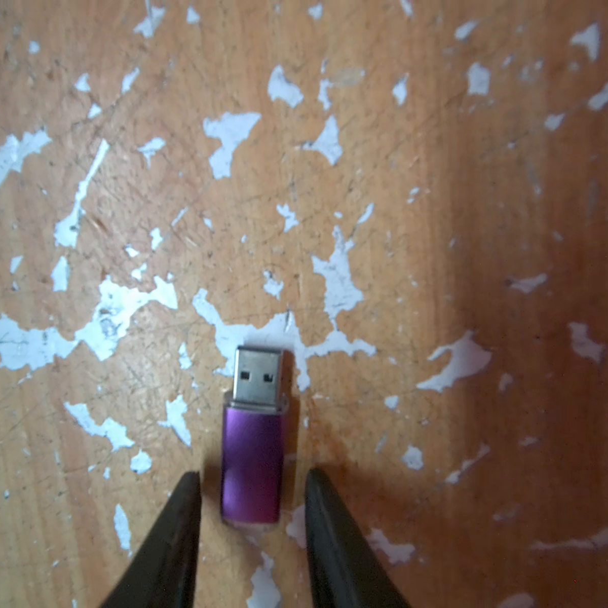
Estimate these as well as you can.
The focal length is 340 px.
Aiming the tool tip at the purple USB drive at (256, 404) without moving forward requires 0.0 centimeters to the left and 2.3 centimeters up.
